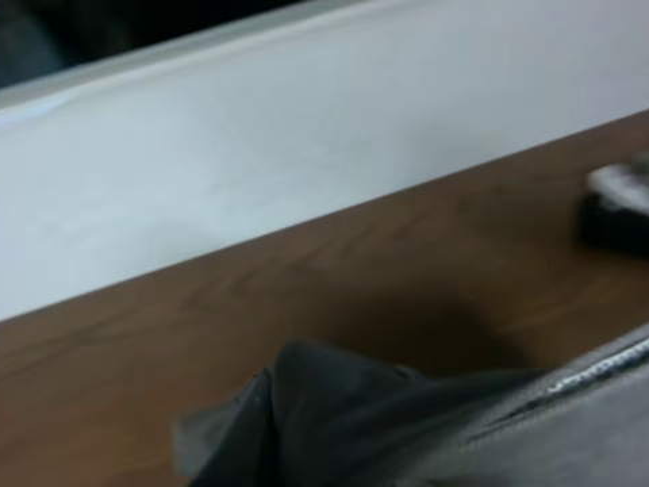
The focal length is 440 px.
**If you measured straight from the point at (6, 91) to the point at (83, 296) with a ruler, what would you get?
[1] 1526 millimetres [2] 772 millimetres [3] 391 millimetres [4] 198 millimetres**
3

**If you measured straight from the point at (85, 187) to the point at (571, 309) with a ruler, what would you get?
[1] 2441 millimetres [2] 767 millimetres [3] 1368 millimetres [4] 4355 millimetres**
2

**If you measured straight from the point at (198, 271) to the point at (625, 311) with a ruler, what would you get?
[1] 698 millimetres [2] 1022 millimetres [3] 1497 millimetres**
1

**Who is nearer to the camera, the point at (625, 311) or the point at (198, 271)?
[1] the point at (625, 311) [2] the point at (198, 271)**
1

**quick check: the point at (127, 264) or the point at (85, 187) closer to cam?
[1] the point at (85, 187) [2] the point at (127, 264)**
1

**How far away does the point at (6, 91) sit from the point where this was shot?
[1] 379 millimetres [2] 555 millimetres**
2

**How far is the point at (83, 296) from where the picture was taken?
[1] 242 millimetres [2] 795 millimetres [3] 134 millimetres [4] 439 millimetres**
2

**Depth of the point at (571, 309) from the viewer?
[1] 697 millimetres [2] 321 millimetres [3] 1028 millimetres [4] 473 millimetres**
1

